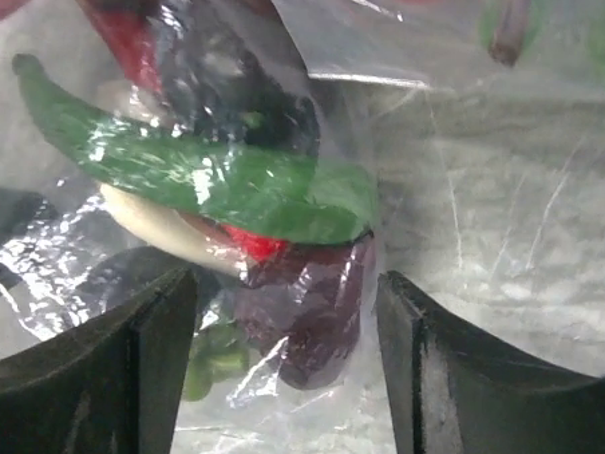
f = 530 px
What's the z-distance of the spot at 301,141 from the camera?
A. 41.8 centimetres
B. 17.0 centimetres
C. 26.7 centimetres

B

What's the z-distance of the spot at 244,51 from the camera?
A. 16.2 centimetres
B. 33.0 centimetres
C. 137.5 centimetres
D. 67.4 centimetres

A

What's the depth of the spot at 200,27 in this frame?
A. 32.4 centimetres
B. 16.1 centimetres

B

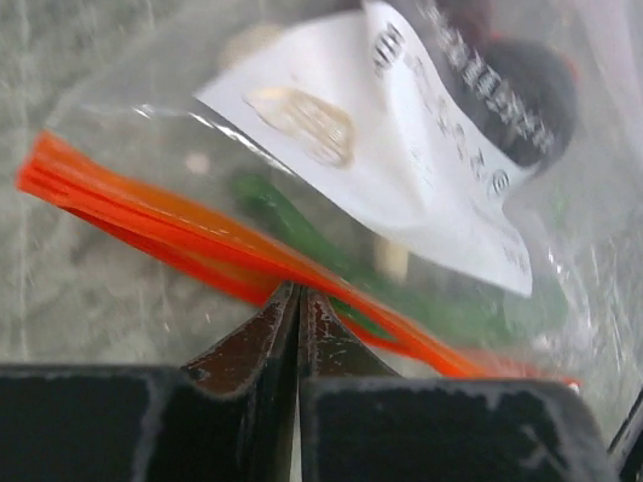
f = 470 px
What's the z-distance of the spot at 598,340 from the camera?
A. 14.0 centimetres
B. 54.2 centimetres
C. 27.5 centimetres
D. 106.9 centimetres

C

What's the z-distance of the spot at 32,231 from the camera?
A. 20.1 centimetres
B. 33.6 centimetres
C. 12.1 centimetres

C

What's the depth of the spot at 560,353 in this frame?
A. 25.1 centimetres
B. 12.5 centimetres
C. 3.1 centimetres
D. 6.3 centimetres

A

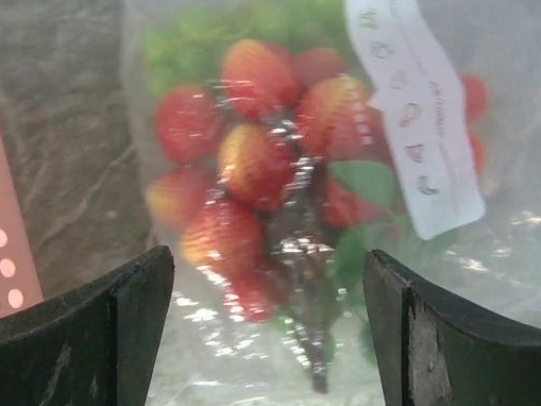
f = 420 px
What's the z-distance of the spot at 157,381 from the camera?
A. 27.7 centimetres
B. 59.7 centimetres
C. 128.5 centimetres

A

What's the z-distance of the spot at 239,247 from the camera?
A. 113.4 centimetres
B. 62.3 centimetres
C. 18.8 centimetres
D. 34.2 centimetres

C

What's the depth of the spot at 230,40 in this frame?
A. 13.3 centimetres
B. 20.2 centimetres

B

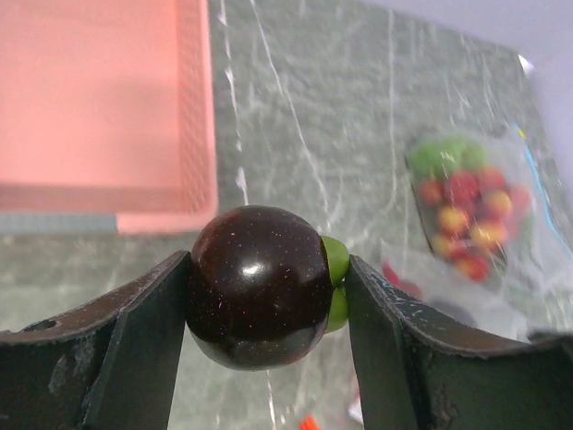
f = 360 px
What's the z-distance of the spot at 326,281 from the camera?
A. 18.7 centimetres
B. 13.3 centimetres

B

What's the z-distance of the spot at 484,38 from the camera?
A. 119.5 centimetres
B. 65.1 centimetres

B

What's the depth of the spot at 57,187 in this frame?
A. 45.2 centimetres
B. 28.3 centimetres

B

